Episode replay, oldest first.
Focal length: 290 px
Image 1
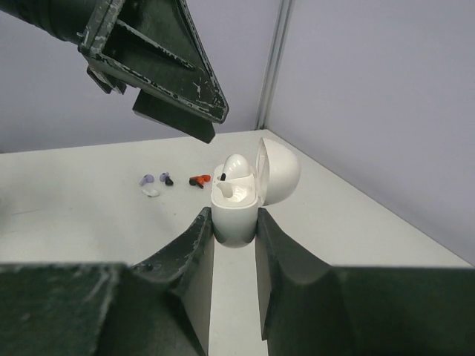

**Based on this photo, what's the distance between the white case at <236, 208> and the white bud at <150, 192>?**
446 mm

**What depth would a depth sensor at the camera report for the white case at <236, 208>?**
117 mm

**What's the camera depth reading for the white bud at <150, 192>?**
532 mm

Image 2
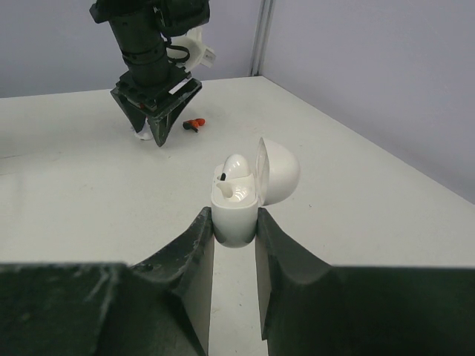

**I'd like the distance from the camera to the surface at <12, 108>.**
512 mm

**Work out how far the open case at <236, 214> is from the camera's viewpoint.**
118 mm

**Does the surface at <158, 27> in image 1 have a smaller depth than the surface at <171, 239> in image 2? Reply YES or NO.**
YES

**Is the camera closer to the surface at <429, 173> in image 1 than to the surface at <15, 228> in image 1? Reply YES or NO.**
NO

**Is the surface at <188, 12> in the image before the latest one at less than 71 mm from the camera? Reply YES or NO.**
NO

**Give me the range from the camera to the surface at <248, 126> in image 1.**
963 mm

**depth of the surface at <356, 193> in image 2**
475 mm

